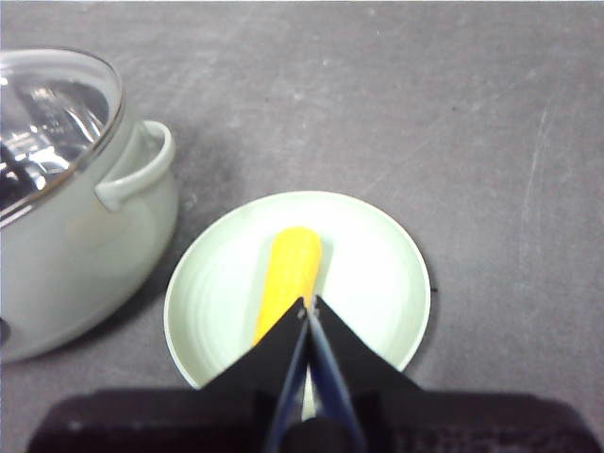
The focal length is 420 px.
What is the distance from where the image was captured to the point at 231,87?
1.882 feet

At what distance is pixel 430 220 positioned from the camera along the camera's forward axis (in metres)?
0.389

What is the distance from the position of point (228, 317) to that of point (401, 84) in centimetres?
36.4

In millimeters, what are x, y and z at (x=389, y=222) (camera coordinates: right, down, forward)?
(67, -3, 359)

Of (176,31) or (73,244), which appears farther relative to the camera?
(176,31)

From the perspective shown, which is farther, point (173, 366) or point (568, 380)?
point (173, 366)

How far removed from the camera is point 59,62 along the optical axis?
376 millimetres

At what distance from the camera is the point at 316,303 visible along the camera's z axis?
125 millimetres

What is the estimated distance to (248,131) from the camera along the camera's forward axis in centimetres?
50.6

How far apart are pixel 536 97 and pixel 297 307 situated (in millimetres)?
481

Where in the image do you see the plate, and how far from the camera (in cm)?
(387, 274), 34.7 cm

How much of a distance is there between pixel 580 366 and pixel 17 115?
0.511 m

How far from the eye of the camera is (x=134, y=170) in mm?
304

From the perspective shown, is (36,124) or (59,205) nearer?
(59,205)

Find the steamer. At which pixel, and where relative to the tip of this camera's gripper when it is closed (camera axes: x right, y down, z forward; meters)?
(76, 245), offset (-0.152, -0.012, 0.145)

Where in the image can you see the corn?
(288, 274)

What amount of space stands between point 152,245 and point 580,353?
32.6 centimetres

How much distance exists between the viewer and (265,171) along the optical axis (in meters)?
0.457

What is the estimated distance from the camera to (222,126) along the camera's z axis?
1.698ft

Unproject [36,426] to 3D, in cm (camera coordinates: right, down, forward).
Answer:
(-19.5, 14.3, 30.3)
